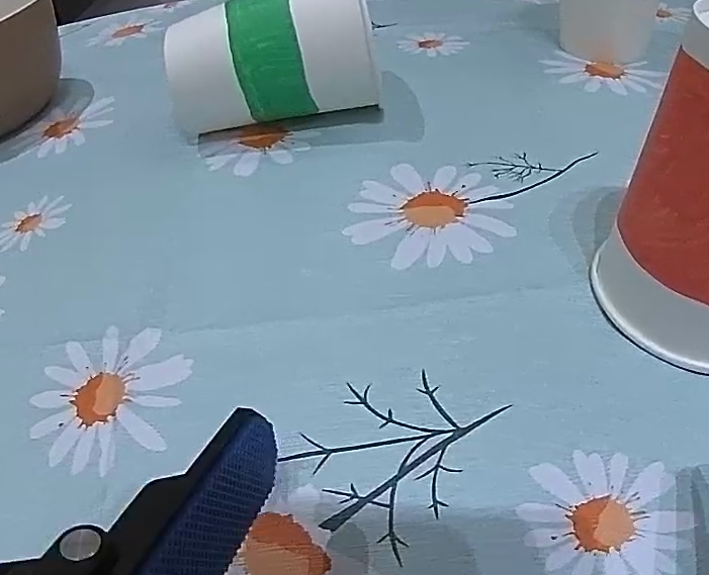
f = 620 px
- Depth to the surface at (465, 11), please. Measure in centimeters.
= 38.2
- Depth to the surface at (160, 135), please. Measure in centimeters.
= 28.8
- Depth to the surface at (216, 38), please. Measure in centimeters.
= 24.3
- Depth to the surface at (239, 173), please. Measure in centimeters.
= 25.4
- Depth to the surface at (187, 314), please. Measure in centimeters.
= 19.7
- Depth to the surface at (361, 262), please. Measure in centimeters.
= 20.6
